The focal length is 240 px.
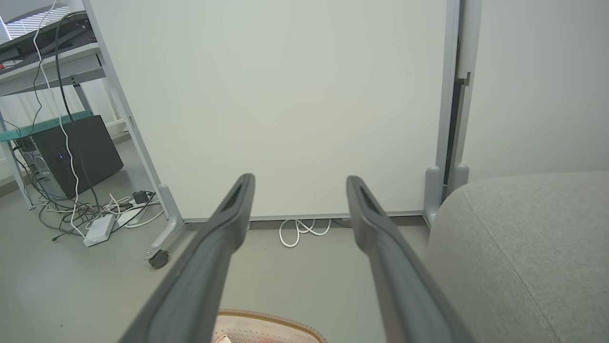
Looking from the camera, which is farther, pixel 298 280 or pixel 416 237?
pixel 416 237

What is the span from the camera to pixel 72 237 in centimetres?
110.9

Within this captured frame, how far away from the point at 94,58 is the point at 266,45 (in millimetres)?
794

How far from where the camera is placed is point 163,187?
88.9 centimetres

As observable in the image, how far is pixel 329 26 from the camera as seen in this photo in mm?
582

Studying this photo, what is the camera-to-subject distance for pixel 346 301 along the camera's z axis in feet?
2.004

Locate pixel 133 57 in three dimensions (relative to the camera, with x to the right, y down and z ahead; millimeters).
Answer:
(-520, -345, 690)

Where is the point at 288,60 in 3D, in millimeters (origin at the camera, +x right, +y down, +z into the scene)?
(-41, -299, 632)

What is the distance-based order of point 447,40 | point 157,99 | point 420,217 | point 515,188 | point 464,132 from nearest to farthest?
point 515,188, point 447,40, point 464,132, point 157,99, point 420,217

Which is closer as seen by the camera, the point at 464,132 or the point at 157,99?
the point at 464,132

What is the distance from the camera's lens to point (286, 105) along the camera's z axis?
0.687m

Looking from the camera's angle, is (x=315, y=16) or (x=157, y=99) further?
(x=157, y=99)

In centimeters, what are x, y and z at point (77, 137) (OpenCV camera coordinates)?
(-167.9, -24.1, 165.9)

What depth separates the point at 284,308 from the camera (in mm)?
620

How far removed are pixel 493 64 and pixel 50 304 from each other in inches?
60.86

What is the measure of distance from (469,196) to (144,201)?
4.801 ft

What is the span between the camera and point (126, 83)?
0.732 metres

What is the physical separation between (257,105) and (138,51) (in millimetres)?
395

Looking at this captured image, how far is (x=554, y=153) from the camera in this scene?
0.622 m

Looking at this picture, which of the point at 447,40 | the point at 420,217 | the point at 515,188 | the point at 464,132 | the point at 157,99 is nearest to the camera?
the point at 515,188

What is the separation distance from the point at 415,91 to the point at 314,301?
2.068ft

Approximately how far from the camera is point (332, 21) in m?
0.575

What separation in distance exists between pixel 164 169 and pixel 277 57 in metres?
0.590
